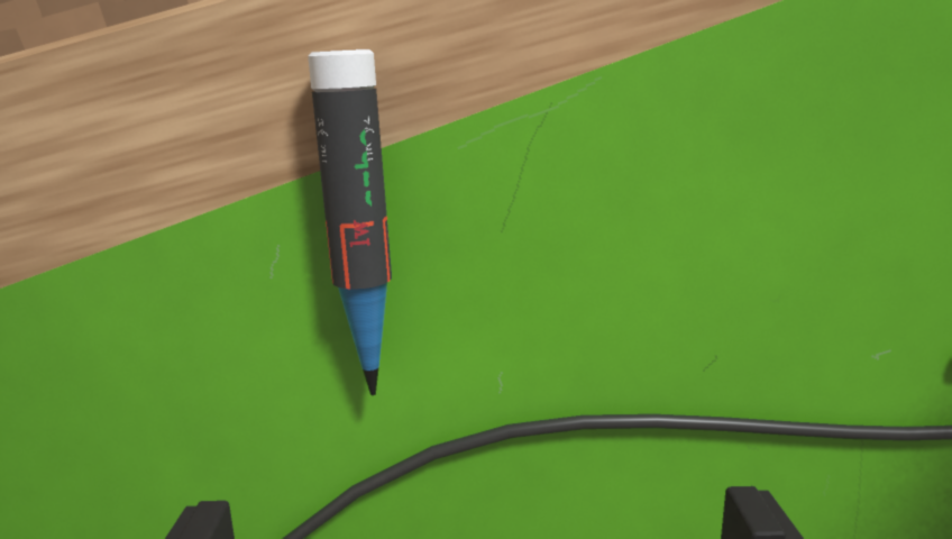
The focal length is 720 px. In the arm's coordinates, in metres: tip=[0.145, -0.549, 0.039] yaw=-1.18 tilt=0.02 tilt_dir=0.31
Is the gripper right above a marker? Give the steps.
Marker: at (354, 193)
Going straight down, the gripper lands at: (474, 373)
Error right in the image ≈ -0.033 m
Error up in the image ≈ 0.066 m
Image right, in the arm's axes = (cos(yaw), sin(yaw)) = (cos(-1.18), sin(-1.18)) = (0.381, -0.925)
Image up, in the arm's axes = (-sin(yaw), cos(yaw)) = (0.925, 0.381)
Move = error right × image right + error up × image up = -0.033 × (0.381, -0.925) + 0.066 × (0.925, 0.381) = (0.048, 0.056) m
Goal = tip + move = (0.145, -0.549) + (0.048, 0.056) = (0.193, -0.493) m
Length of the move = √(0.048² + 0.056²) = 0.074 m
Lined up (within 0.02 m)? 0.074 ≥ 0.02, so no
